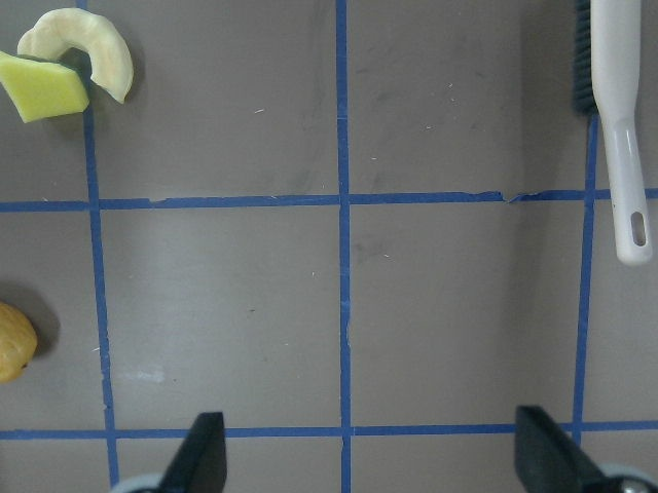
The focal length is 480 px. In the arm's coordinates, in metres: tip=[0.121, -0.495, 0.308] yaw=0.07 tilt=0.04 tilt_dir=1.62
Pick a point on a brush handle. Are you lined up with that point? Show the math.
Brush handle: at (615, 20)
Going straight down, the gripper lands at: (346, 285)
Offset right in the picture: about 0.222 m
Offset up in the picture: about 0.222 m
Picture right, in the arm's axes = (cos(yaw), sin(yaw)) = (cos(0.07), sin(0.07)) = (0.998, 0.070)
Picture up, in the arm's axes = (-sin(yaw), cos(yaw)) = (-0.070, 0.998)
Move = offset right * picture right + offset up * picture up = 0.222 * (0.998, 0.070) + 0.222 * (-0.070, 0.998) = (0.206, 0.237) m
New position = tip + move = (0.121, -0.495) + (0.206, 0.237) = (0.327, -0.258) m
Distance to move = sqrt(0.206^2 + 0.237^2) = 0.314 m
Lined up (within 0.02 m)? 0.314 >= 0.02, so no
